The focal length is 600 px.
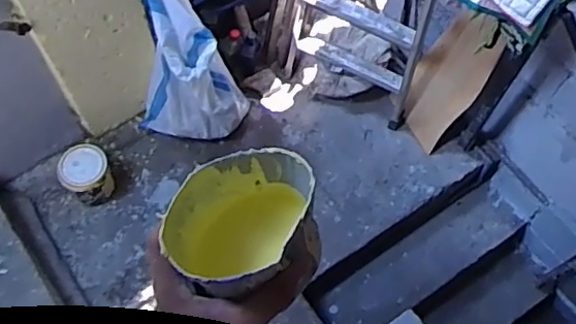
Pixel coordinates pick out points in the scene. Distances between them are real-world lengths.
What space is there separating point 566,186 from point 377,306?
0.91m

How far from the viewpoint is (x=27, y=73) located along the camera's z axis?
1906 millimetres

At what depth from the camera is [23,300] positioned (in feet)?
6.38

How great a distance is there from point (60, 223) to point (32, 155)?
275mm

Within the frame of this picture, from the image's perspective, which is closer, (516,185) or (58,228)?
(58,228)

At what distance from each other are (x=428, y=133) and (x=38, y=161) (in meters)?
1.54

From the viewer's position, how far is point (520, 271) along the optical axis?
106.43 inches

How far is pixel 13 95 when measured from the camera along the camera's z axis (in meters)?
1.95

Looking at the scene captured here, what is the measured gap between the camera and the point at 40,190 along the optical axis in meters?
2.30

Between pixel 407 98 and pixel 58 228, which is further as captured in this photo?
pixel 407 98

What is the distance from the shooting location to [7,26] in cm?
170.2

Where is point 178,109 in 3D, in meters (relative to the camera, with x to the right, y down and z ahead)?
(-0.419, -0.199, 2.280)

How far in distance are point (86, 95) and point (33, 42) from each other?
366mm

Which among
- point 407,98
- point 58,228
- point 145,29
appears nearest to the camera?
point 145,29

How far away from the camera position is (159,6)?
75.64 inches

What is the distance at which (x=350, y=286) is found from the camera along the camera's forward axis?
242.8cm

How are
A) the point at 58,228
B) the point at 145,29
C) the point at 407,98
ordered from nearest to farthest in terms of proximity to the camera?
the point at 145,29 < the point at 58,228 < the point at 407,98

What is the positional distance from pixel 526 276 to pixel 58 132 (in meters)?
2.08

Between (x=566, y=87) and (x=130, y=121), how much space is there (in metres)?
1.64

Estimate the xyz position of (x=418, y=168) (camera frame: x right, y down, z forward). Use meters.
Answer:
(0.543, 0.028, 2.487)

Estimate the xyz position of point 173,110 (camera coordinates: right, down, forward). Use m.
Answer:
(-0.435, -0.195, 2.282)

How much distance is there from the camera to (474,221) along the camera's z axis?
259.2 cm
